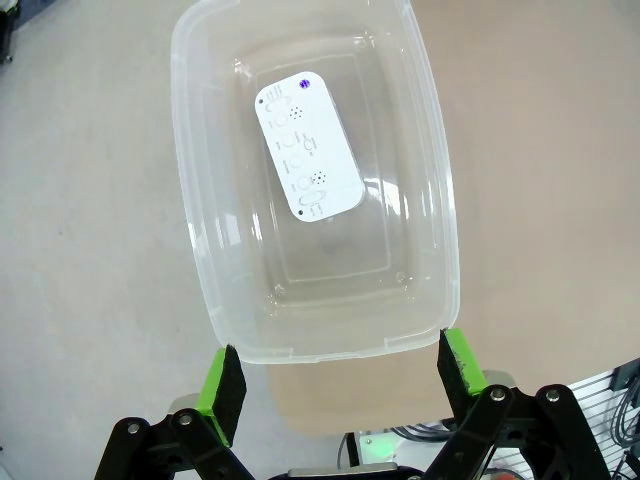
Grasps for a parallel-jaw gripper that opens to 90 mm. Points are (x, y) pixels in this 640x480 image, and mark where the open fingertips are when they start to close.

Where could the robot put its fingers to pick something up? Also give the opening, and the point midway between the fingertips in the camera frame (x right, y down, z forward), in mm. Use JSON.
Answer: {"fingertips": [[271, 164], [354, 132]], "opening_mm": 90, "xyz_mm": [-8, -96, 352]}

